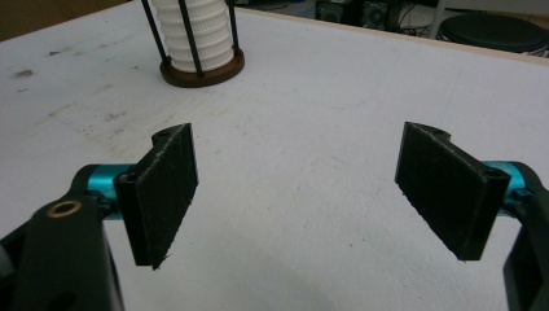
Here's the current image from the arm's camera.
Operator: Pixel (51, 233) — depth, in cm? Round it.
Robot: approximately 6 cm
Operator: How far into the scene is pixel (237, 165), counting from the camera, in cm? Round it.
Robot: approximately 23 cm
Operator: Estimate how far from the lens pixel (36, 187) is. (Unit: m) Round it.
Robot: approximately 0.23 m
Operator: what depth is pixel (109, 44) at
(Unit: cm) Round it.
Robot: approximately 45 cm
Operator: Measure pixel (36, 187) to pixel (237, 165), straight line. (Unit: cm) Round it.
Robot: approximately 16 cm
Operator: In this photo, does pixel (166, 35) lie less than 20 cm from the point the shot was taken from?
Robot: nope
